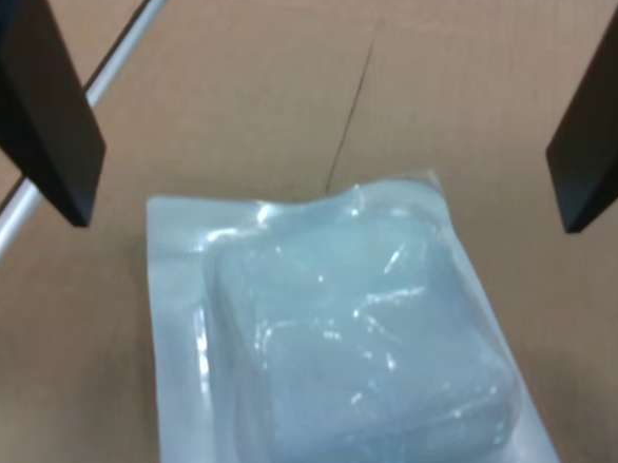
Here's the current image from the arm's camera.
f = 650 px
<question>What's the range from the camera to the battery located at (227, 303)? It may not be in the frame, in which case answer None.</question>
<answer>None</answer>
